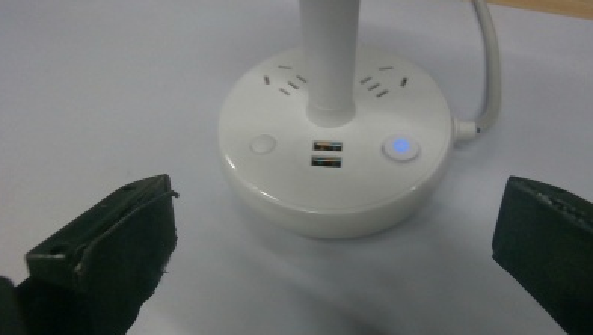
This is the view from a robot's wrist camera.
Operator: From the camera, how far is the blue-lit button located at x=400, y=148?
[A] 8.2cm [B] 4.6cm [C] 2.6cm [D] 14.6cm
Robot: D
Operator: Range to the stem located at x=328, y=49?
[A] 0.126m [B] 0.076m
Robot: A
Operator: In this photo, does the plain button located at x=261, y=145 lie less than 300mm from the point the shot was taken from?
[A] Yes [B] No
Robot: A
